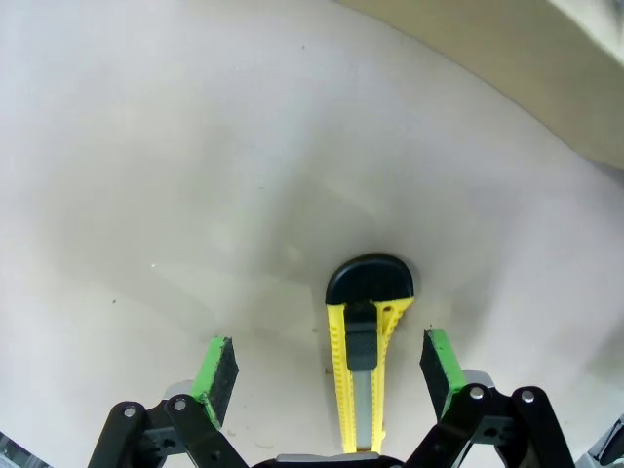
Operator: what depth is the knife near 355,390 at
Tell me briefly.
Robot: Somewhere near 0.164 meters.
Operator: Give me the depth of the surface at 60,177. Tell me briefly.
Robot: 0.137 meters, roughly.
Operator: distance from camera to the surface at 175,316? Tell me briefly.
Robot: Around 0.161 meters.
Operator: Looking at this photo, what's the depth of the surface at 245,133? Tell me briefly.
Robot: The surface at 245,133 sits about 0.130 meters away.
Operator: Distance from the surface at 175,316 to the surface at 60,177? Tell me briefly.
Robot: Looks like 0.089 meters.
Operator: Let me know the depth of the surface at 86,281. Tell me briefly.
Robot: About 0.157 meters from the camera.
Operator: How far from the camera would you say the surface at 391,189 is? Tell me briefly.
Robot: Approximately 0.137 meters.
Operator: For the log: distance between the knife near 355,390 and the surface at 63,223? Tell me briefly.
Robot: That's roughly 0.169 meters.
